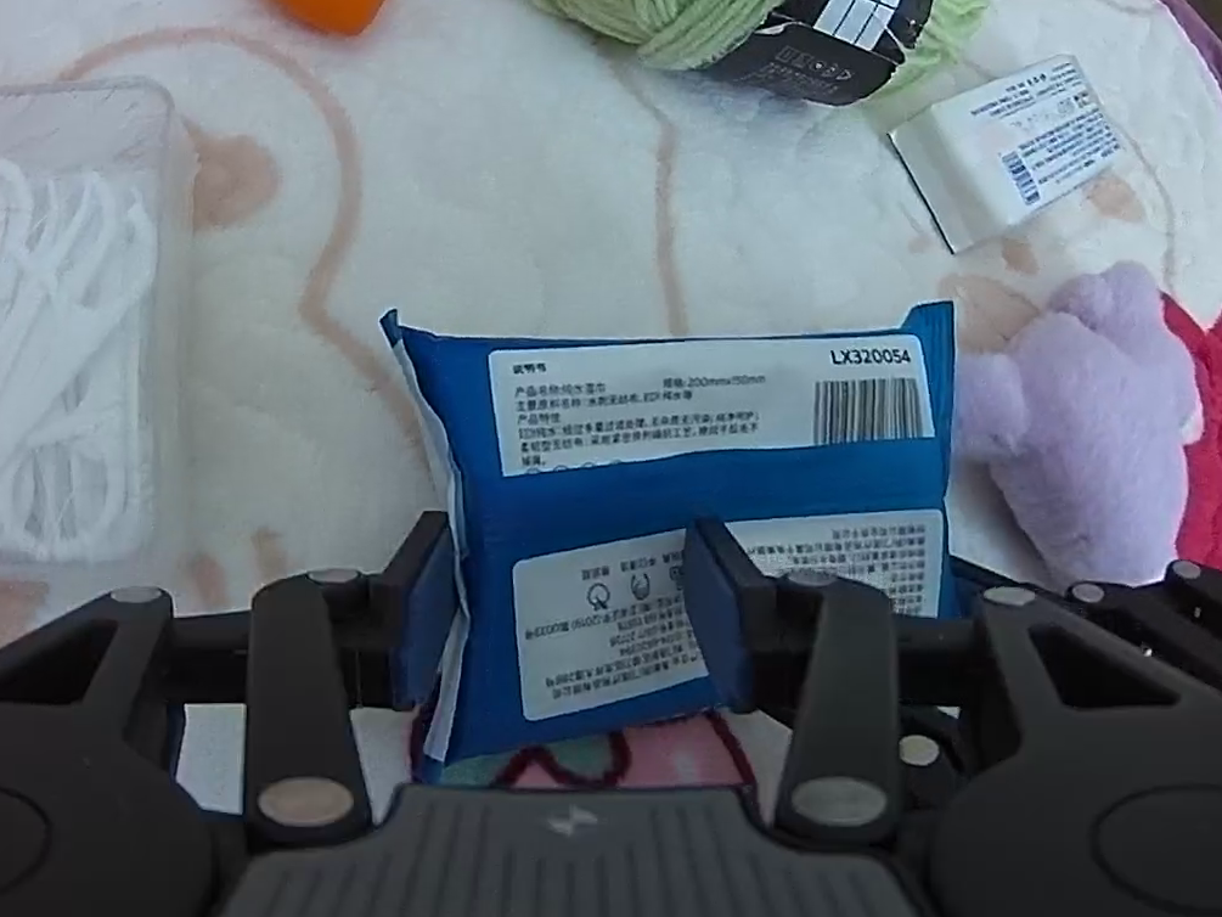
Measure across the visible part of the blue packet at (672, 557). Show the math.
Physical size ≈ 6.7 cm
Opposite edges: (668, 340), (675, 716)
Size in the image = √((675 − 668)² + (716 − 340)²) = 376 px
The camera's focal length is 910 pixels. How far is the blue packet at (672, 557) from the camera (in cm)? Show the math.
Distance from the camera = focal length × physical size / size in the image = 910 × 6.7 / 376 = 16.2 cm
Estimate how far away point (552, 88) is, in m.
0.213
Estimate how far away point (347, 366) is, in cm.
17.6
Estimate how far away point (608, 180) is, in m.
0.209
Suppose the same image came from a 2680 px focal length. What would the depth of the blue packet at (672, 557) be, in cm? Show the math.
Distance from the camera = focal length × physical size / size in the image = 2680 × 6.7 / 376 = 47.8 cm
